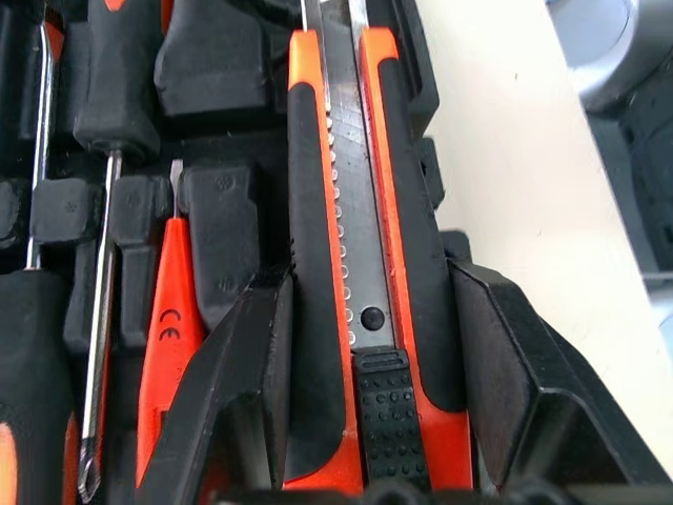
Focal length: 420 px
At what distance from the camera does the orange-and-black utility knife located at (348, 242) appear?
Around 0.104 m.
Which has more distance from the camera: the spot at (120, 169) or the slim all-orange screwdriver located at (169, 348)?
The spot at (120, 169).
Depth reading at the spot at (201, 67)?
Around 0.126 m.
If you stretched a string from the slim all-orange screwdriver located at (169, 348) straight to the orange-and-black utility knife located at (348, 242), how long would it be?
Around 0.052 m.
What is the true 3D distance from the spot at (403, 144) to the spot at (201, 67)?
Around 0.068 m.
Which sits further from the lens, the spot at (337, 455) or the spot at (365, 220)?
The spot at (365, 220).
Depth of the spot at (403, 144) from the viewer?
Around 0.107 m.
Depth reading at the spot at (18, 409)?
Around 0.102 m.
